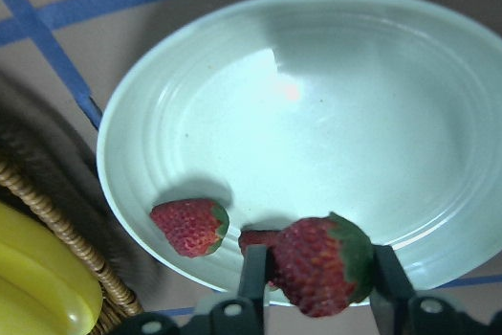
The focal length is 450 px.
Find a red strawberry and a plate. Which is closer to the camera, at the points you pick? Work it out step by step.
Red strawberry: at (192, 223), depth ≈ 21.7 cm
Plate: at (378, 108), depth ≈ 19.1 cm
Comparison: 19.1 < 21.7
Closer: plate
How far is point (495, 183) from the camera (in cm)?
20.7
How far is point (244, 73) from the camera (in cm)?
17.9
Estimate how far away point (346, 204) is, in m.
0.235
